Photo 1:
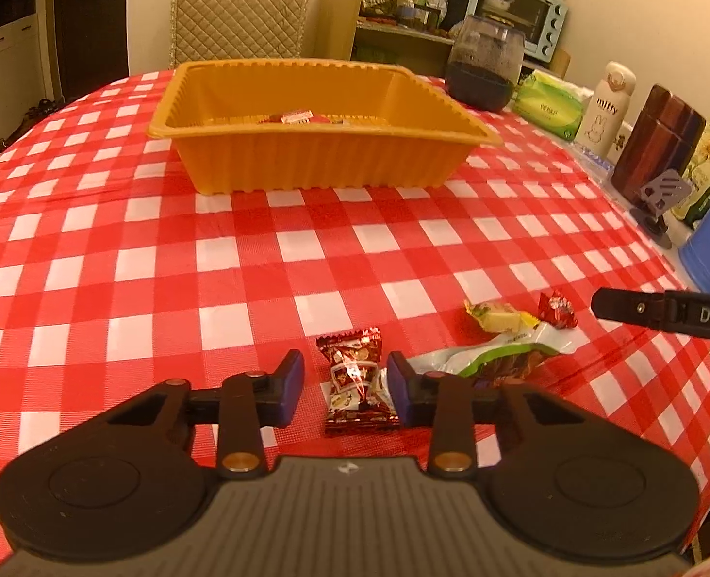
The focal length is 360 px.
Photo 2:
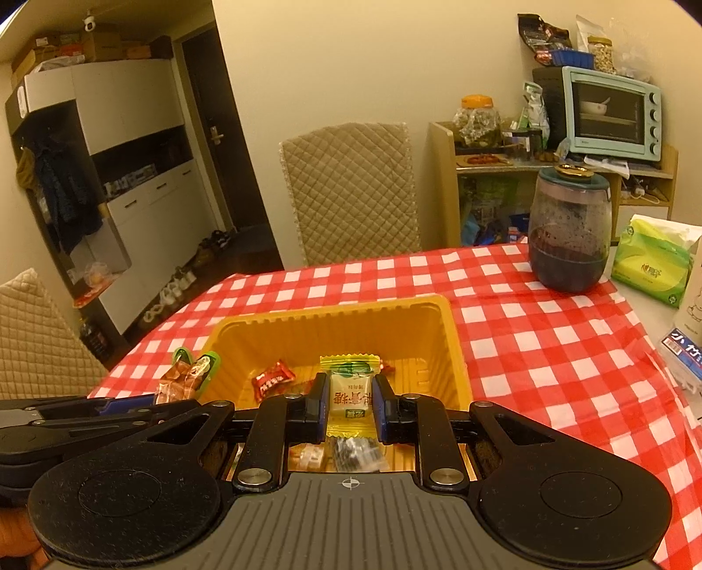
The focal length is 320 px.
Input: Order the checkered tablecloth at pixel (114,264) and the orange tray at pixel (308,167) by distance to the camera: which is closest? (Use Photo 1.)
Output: The checkered tablecloth
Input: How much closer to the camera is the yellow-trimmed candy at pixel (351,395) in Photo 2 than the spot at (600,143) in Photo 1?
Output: 337 millimeters
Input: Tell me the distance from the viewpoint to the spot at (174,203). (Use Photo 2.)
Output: 2398 millimeters
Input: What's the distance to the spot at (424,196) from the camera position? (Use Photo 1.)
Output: 305 millimeters
